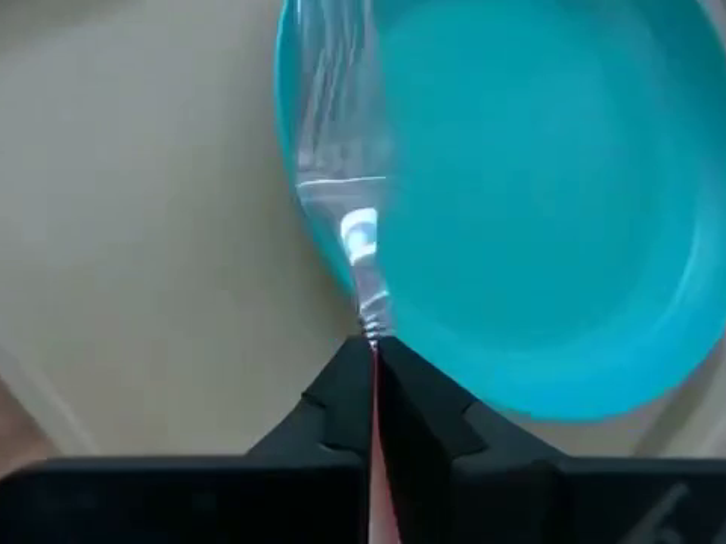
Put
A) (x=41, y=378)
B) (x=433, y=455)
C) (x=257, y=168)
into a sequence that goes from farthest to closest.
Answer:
1. (x=257, y=168)
2. (x=41, y=378)
3. (x=433, y=455)

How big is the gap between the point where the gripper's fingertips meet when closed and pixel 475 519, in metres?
0.06

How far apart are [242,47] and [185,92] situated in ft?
0.11

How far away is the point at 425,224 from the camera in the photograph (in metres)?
0.22

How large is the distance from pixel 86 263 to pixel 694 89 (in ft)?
1.00

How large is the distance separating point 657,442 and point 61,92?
33.3 centimetres

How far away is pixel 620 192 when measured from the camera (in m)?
0.26

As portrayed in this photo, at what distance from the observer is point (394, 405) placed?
8.5 centimetres

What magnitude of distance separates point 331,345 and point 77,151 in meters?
0.12

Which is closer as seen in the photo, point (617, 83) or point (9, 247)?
point (9, 247)

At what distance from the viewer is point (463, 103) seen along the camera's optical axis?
0.765ft

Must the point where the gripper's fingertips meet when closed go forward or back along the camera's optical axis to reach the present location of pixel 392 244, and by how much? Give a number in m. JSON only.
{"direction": "forward", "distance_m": 0.102}

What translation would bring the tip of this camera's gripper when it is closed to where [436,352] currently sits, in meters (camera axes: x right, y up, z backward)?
(0.025, -0.014, -0.097)

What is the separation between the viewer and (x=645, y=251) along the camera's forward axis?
0.864 ft

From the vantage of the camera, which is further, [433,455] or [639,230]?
[639,230]

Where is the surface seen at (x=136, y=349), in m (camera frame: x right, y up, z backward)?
(-0.084, -0.029, -0.176)

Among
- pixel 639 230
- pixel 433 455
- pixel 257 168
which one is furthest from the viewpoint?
pixel 639 230

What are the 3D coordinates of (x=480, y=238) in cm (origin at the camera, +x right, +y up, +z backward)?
(5.4, 1.6, -23.0)

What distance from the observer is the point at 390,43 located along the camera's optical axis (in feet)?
0.72

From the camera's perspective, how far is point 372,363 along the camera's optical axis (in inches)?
3.60

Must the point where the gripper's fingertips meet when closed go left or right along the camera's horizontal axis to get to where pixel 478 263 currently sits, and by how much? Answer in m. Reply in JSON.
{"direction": "right", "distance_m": 0.048}

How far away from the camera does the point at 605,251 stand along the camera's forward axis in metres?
0.26

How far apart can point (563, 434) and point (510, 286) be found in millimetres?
80

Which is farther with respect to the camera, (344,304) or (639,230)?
(639,230)

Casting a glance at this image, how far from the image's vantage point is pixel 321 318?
0.674ft

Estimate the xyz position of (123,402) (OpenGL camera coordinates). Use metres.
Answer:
(-0.086, -0.047, -0.171)

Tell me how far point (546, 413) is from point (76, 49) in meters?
0.23
